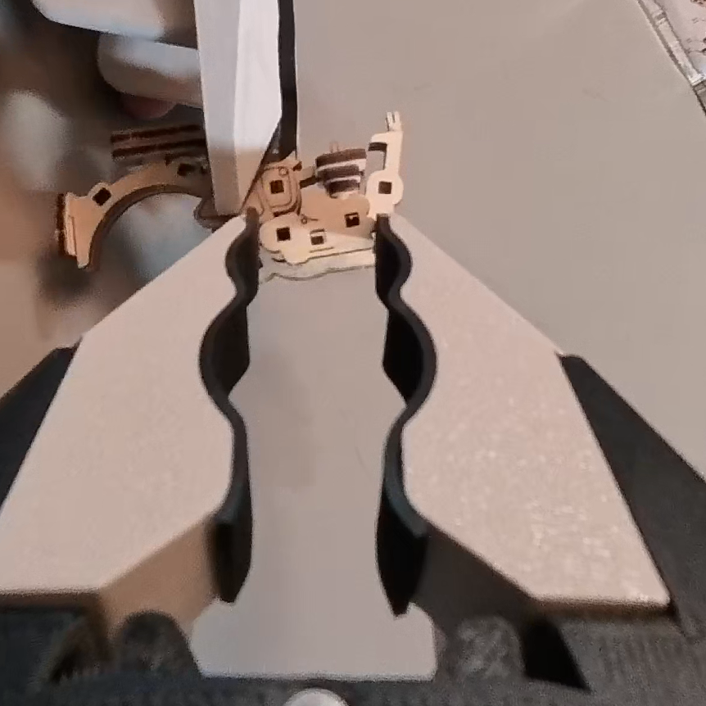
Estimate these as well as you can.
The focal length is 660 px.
deeper of the grey table at (513, 171) and the spot at pixel (100, 590) = the grey table at (513, 171)
deeper of the spot at pixel (314, 77) and the spot at pixel (509, 422) = the spot at pixel (314, 77)
deeper of the spot at pixel (83, 128) and the spot at pixel (523, 638) = the spot at pixel (83, 128)
deeper of the spot at pixel (348, 205) and the spot at pixel (276, 538) = the spot at pixel (276, 538)
the grey table at (513, 171)–the spot at pixel (100, 590) distance = 25.9 cm
Euclidean the spot at pixel (83, 128)–the spot at pixel (314, 77) = 9.3 cm
distance the spot at pixel (276, 538) to the spot at pixel (509, 422) = 11.7 cm
